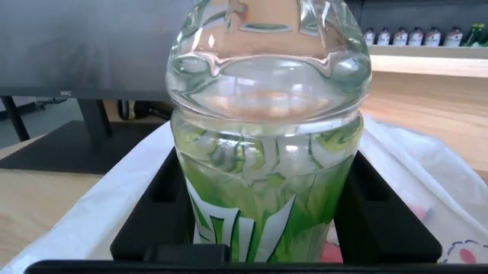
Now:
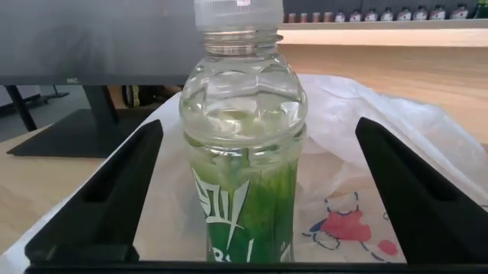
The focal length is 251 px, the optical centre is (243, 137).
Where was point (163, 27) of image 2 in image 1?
[161, 43]
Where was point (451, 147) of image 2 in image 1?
[453, 181]
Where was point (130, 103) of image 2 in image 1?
[125, 115]
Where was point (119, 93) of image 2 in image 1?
[114, 104]
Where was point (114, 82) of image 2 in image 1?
[109, 97]
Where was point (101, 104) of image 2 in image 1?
[95, 118]
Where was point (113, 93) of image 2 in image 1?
[107, 104]
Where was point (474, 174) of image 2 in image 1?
[477, 212]
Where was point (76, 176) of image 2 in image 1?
[64, 193]
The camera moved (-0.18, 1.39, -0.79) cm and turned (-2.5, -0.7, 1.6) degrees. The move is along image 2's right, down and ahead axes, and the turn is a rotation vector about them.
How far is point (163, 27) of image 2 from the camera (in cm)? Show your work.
Match in image 1: (161, 43)
Lens distortion: small
Corrected for the turn = (161, 43) rotated by (2.5, 0.7, -1.6) degrees = (160, 33)
Disparity in y = 33 - 27 = 6 px, too small to triangulate
Depth by eye: about 39.3 cm
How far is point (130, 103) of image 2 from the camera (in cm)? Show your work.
Match in image 1: (125, 115)
Lens distortion: small
Corrected for the turn = (125, 115) rotated by (2.5, 0.7, -1.6) degrees = (127, 107)
Disparity in y = 107 - 103 = 4 px, too small to triangulate
Depth by eye: about 60.8 cm
